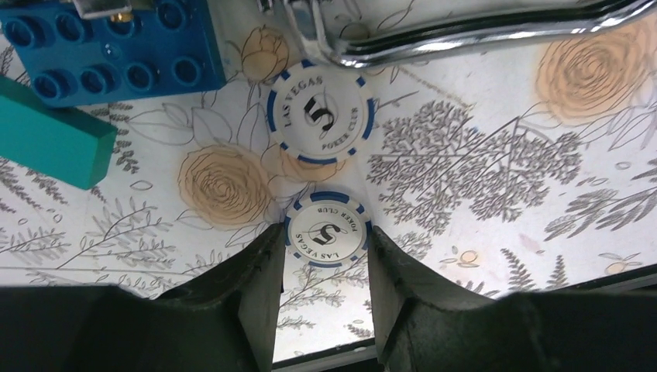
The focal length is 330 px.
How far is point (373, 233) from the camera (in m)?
0.13
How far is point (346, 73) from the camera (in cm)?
11.6
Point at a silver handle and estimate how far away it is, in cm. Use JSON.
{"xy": [455, 36], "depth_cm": 10.4}
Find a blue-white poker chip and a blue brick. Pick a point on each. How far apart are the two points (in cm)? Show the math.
Blue-white poker chip: pixel (320, 104), depth ~ 12.2 cm
Blue brick: pixel (97, 61), depth ~ 10.8 cm
Offset in the image plane ~ 7.3 cm
Depth offset = 12.2 - 10.8 = 1.4 cm
Distance = sqrt(offset in the image plane**2 + depth offset**2) = sqrt(7.3**2 + 1.4**2) = 7.4 cm
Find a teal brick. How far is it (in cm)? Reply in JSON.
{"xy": [58, 141], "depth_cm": 11.9}
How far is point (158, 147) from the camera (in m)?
0.13
